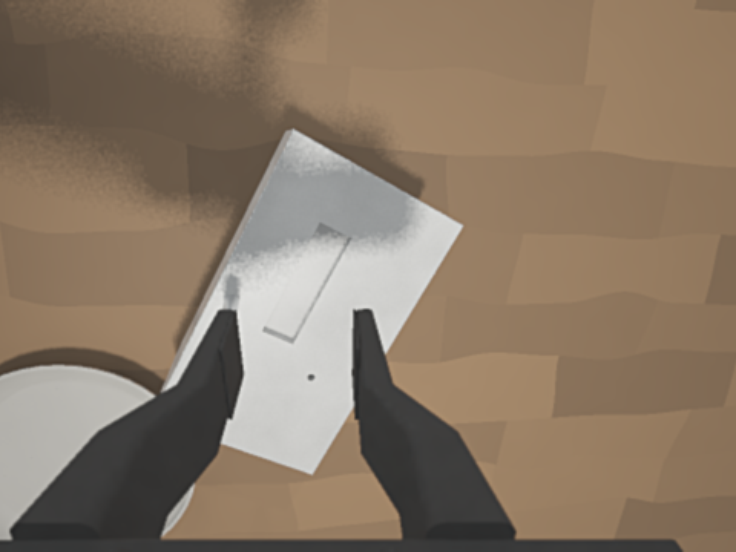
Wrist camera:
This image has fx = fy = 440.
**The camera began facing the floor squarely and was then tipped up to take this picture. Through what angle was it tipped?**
around 22 deg

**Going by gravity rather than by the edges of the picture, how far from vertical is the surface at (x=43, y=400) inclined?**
around 90 deg

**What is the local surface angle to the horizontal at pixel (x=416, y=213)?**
around 0 deg

